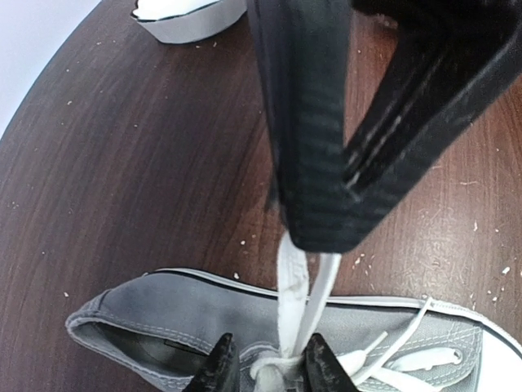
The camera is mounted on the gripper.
Input: Based on the wrist camera, what up or down move of the end effector aligns it with the shoe at (178, 20)? Reply in plain English.
Output: In the tool frame, the up-or-down offset from the tool line to the shoe at (178, 20) is 15.8 centimeters up.
Input: If the end effector travels 8.7 centimeters straight along where it's pointed, does it stop short of the shoe at (178, 20)? (yes/no)
Output: Yes
Input: Say whether the arm needs to shift left or right to align with the shoe at (178, 20). Reply in plain English.
Output: The shoe at (178, 20) is positioned to the gripper's left.
Input: How far apart are the fingertips and the knot? Reply in plain English.
Output: From the end effector fingertips to the knot it is 1.4 centimeters.
